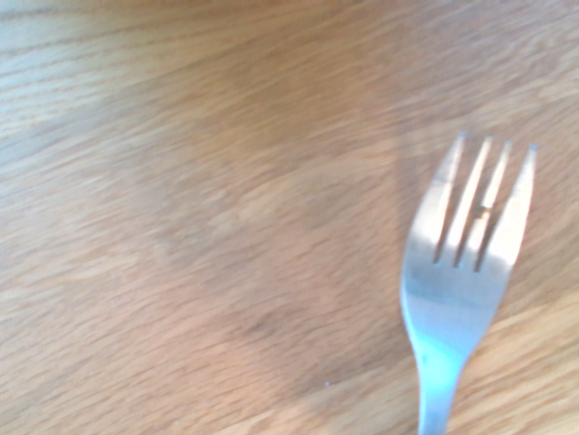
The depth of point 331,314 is 18.9 centimeters.
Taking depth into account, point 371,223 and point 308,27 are 7.0 centimeters apart.
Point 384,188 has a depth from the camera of 18.9 centimeters.
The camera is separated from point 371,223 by 18.9 centimeters.
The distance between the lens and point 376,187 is 18.9 centimeters.
